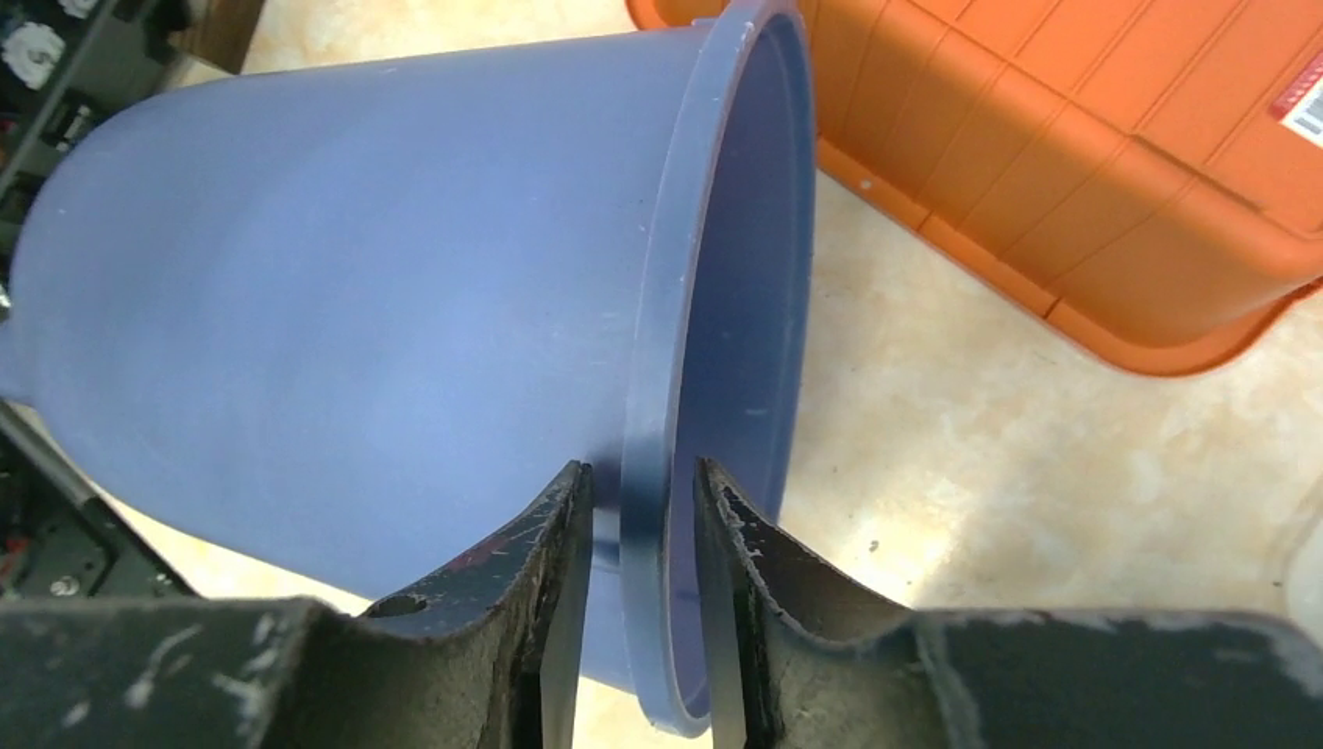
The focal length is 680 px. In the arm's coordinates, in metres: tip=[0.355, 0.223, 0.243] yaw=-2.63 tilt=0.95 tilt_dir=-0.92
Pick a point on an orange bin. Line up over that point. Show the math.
Orange bin: at (1081, 136)
Spot straight below the gripper: (644, 472)
Error right in the picture ~ 0.139 m
Error up in the picture ~ 0.116 m
Picture right, in the arm's axes = (cos(yaw), sin(yaw)) = (cos(-2.63), sin(-2.63)) = (-0.872, -0.490)
Picture up, in the arm's axes = (-sin(yaw), cos(yaw)) = (0.490, -0.872)
Move = error right * picture right + error up * picture up = 0.139 * (-0.872, -0.490) + 0.116 * (0.490, -0.872) = (-0.064, -0.169) m
Goal = tip + move = (0.355, 0.223) + (-0.064, -0.169) = (0.291, 0.054) m
Distance to move = sqrt((-0.064)**2 + (-0.169)**2) = 0.181 m
Lined up before moving (within 0.02 m)? 0.181 >= 0.02, so no
